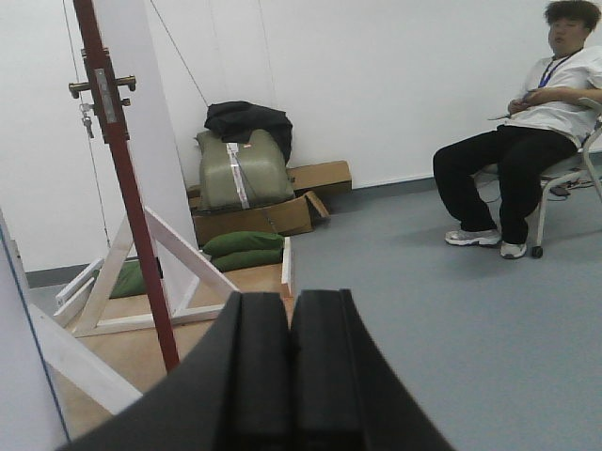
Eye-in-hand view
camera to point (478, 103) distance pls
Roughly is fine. 3.4 meters
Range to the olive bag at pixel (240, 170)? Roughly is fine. 3.0 meters
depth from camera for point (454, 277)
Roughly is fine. 2.2 meters
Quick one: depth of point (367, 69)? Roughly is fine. 3.3 meters
